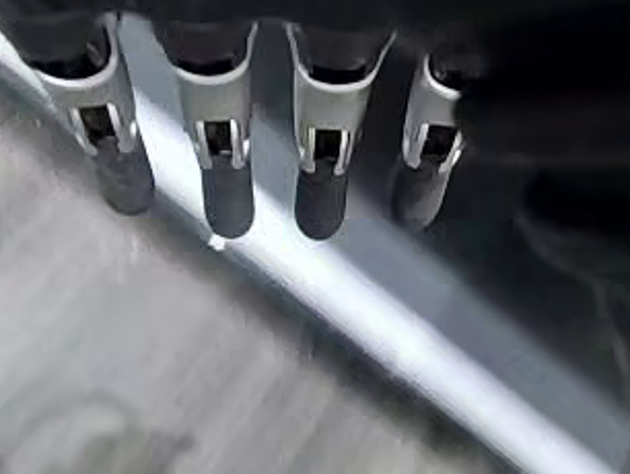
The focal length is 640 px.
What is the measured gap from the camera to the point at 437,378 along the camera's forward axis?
0.477m

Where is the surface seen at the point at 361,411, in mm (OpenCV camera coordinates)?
(44, 163, 586)

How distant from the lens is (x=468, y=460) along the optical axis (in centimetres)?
60.3

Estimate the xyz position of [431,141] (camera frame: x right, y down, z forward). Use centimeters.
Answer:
(2.8, -2.2, 16.2)

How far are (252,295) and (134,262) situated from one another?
0.108 meters

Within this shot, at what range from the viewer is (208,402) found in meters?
0.546

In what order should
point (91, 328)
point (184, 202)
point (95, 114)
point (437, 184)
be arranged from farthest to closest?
1. point (91, 328)
2. point (184, 202)
3. point (437, 184)
4. point (95, 114)

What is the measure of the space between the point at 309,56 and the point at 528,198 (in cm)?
8.1

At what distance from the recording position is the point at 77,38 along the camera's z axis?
116 millimetres

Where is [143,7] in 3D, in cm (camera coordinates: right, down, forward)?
(-2.1, -2.7, 8.4)

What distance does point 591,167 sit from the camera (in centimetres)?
6.3

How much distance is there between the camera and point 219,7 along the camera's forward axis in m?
0.081

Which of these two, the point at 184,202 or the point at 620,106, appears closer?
the point at 620,106

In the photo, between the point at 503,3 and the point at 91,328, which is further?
the point at 91,328

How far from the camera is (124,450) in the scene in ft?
1.679

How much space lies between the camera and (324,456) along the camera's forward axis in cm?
56.2

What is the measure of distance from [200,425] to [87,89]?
44.9 cm

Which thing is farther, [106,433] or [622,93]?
[106,433]

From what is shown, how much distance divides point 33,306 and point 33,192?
98 mm

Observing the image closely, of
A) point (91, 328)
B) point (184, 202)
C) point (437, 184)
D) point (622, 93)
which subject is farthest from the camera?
point (91, 328)

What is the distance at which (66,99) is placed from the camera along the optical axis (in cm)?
13.8

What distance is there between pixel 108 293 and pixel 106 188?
0.402m
